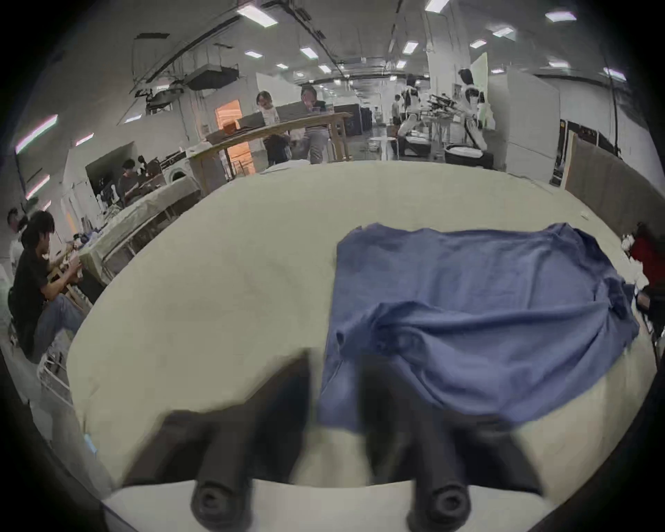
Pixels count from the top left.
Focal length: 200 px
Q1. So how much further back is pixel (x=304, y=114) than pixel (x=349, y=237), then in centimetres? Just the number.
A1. 121.9

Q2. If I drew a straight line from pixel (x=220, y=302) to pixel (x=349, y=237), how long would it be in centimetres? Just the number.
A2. 21.8

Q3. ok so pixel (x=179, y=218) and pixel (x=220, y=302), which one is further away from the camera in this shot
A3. pixel (x=179, y=218)

